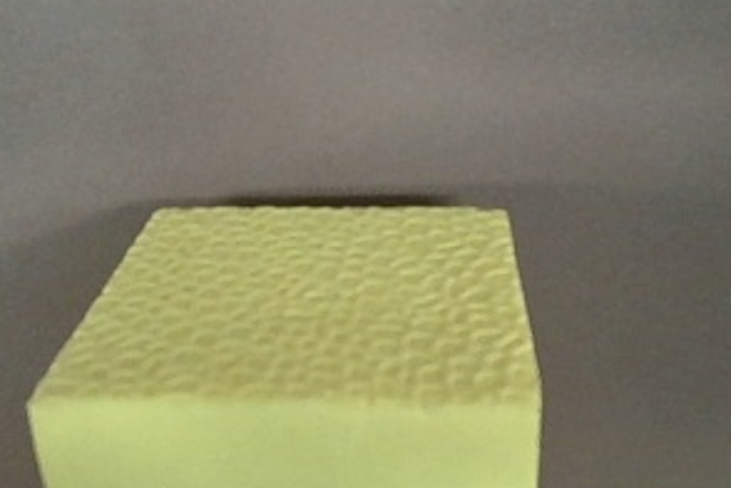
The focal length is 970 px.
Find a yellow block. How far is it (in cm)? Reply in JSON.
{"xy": [289, 409], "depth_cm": 11.0}
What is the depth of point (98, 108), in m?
0.171
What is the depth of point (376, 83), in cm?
17.3
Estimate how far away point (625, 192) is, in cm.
18.3
